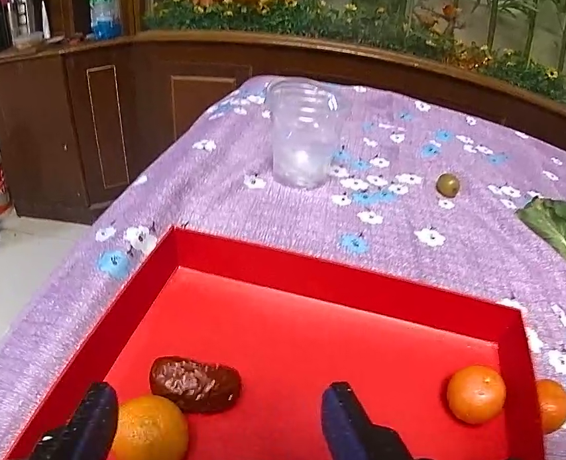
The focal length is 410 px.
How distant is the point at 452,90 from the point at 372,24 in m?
0.33

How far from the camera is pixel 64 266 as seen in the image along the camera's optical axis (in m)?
0.26

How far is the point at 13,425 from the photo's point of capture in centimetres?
14.8

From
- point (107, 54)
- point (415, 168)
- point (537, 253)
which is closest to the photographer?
point (537, 253)

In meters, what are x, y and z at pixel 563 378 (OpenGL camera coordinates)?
(0.201, -0.092, -0.222)

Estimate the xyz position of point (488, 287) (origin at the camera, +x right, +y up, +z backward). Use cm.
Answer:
(16.2, -4.0, -28.9)

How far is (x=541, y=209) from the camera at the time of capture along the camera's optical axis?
370 millimetres

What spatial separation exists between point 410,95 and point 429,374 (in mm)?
1169

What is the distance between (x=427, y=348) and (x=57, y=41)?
1487mm

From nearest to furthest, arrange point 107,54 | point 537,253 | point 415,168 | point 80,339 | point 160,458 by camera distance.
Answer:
point 160,458
point 80,339
point 537,253
point 415,168
point 107,54

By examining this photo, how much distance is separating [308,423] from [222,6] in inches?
51.63

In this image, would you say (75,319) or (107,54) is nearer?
(75,319)

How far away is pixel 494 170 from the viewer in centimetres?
47.7

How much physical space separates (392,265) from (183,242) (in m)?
0.15

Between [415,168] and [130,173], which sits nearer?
[415,168]

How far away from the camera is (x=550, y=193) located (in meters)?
0.46

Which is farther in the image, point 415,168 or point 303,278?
point 415,168

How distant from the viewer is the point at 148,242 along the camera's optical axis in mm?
274

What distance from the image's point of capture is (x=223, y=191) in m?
0.35

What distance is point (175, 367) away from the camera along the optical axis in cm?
17.4

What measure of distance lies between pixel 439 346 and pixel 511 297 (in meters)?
0.10

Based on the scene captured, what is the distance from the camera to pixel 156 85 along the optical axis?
131.0 cm

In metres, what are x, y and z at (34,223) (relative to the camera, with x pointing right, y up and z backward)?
(-1.036, 0.055, -1.492)
